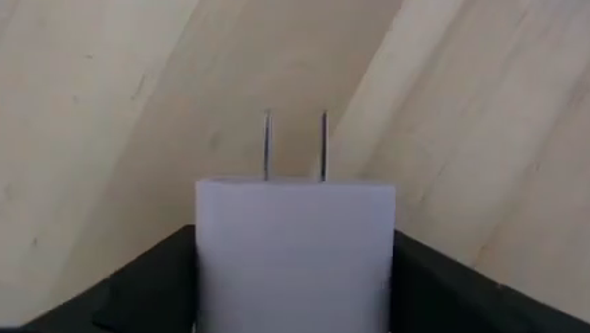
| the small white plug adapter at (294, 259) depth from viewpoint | 9 cm |
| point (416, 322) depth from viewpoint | 9 cm |
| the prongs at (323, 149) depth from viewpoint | 11 cm |
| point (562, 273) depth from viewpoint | 11 cm |
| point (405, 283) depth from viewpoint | 9 cm |
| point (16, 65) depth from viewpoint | 11 cm |
